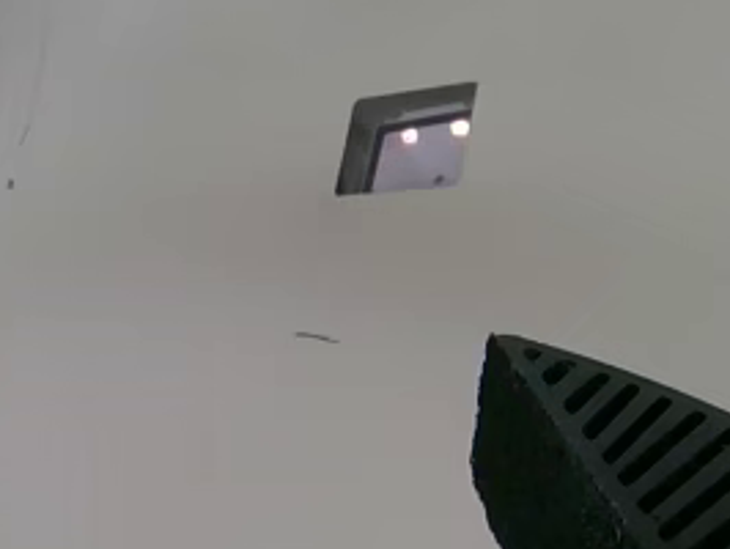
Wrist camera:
Along the viewing direction, how far away is the spot at pixel column 253, row 264 (cm)?
=> around 51.0cm
Which is closer: the spot at pixel column 278, row 61, the spot at pixel column 585, row 457?
=> the spot at pixel column 585, row 457
Please compare the spot at pixel column 286, row 105 and the spot at pixel column 429, row 525 and say which is nearer to the camera.
=> the spot at pixel column 429, row 525
Pick the nearer of the spot at pixel column 465, row 231 and the spot at pixel column 171, row 231.
=> the spot at pixel column 465, row 231
distance the spot at pixel column 465, row 231 and the spot at pixel column 171, row 231
[cm]
=> around 16.3cm
distance the spot at pixel column 286, row 105 and the spot at pixel column 278, row 61
[cm]
=> around 2.9cm
